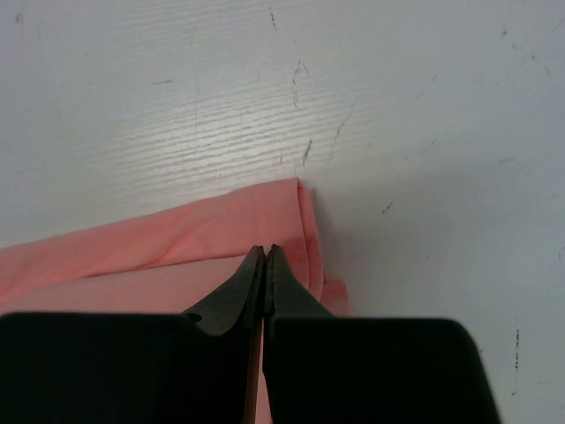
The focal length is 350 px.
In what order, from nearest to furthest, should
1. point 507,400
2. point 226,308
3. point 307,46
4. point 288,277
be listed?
point 226,308, point 288,277, point 307,46, point 507,400

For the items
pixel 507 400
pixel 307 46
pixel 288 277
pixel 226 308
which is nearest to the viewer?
pixel 226 308

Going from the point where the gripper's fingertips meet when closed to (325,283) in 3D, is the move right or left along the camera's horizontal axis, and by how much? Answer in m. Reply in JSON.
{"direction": "right", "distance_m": 0.033}

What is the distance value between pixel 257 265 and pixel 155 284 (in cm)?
12.7

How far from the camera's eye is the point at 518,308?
21.8 centimetres

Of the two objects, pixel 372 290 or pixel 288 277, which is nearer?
pixel 288 277

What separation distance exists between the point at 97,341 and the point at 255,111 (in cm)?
19.3

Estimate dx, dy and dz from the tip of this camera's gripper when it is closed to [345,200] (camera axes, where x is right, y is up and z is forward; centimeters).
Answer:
(4.5, 2.7, 6.5)

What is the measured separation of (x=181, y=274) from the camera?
219 millimetres

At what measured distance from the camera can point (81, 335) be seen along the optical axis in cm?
3.3

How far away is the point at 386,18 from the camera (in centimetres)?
20.1

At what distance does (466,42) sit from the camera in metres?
0.201

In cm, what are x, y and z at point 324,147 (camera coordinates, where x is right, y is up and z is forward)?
(2.5, 4.2, 21.1)

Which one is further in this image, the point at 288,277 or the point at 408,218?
the point at 408,218

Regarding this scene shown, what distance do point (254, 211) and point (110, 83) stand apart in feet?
0.390

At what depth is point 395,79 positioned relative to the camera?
205 mm

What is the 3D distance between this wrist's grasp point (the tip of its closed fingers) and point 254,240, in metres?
0.066

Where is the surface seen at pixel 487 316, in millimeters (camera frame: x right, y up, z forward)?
(131, -64, 219)

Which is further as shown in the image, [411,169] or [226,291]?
[411,169]

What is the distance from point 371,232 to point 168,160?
0.135 metres

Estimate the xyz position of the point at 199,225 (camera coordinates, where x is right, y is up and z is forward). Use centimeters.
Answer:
(-5.2, -0.5, 21.6)

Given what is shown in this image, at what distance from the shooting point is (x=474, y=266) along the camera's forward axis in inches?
8.50

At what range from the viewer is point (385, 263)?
0.715 feet

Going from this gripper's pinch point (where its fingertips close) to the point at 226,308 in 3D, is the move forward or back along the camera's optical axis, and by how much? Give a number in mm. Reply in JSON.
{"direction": "back", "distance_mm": 67}

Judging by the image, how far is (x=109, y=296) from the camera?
0.222 meters

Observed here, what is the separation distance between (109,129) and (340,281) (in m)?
0.174

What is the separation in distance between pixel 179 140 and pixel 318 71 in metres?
0.094
